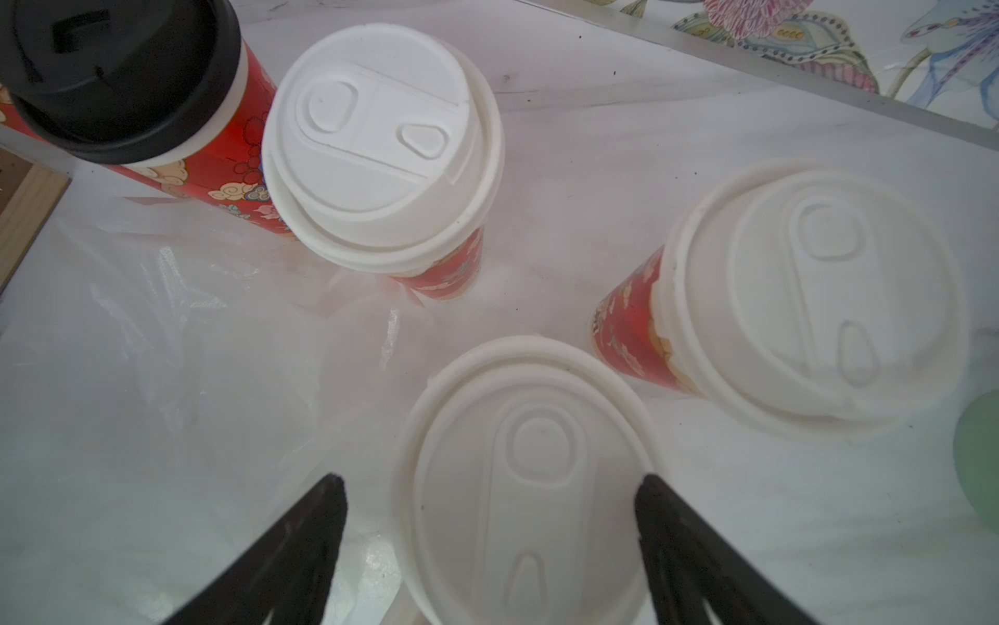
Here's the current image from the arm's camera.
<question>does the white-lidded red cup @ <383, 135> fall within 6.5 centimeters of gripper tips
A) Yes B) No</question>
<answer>B</answer>
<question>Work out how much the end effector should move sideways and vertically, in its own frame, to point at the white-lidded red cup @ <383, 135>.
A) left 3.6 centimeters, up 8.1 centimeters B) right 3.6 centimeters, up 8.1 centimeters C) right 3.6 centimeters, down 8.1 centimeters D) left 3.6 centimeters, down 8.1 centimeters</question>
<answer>A</answer>
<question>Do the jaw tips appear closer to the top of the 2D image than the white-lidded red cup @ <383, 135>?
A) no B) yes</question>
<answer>A</answer>
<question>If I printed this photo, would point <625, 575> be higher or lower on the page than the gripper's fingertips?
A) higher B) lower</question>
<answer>B</answer>
